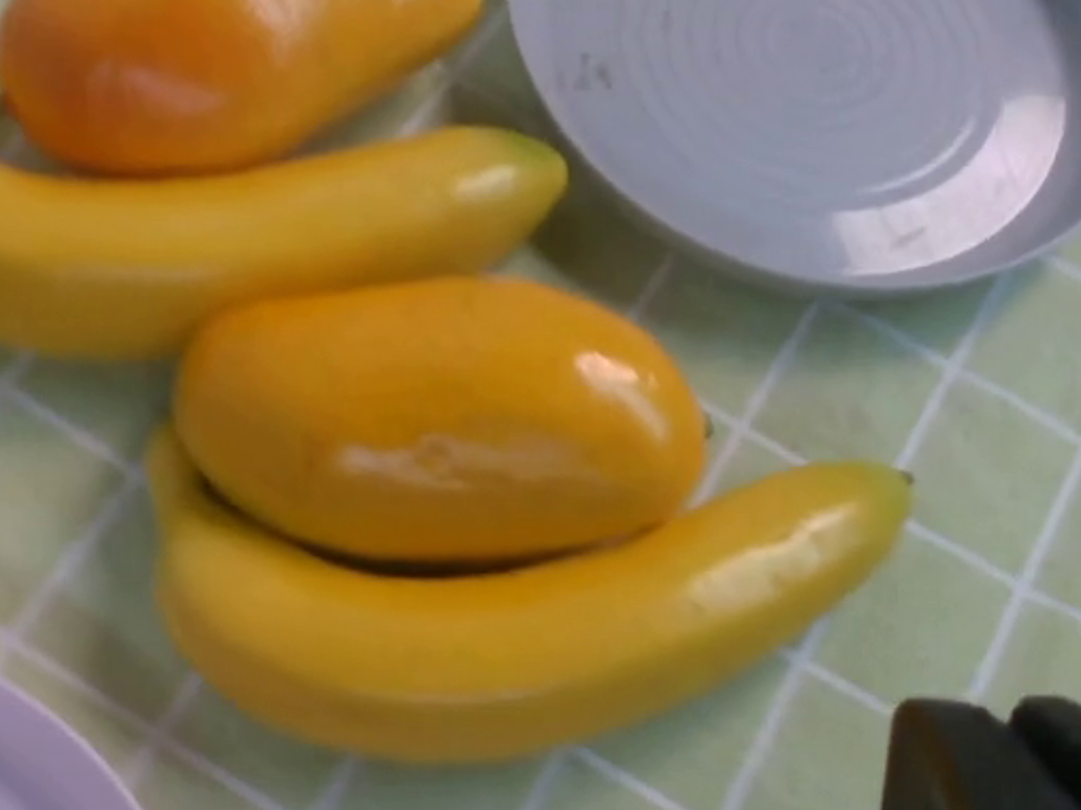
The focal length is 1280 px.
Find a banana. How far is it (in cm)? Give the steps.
Pixel: (459, 670)
Endpoints: (159, 591), (811, 620)
Apparent size = sqrt((811 - 159)**2 + (620 - 591)**2) = 653 px
Physical size ~ 14.2 cm
Depth = focal length * physical size / apparent size = 1280 * 14.2 / 653 = 27.8 cm
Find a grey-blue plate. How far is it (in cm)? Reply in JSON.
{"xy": [847, 143], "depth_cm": 35.7}
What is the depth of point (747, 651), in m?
0.279
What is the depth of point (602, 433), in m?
0.272
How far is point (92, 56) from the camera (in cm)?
29.6
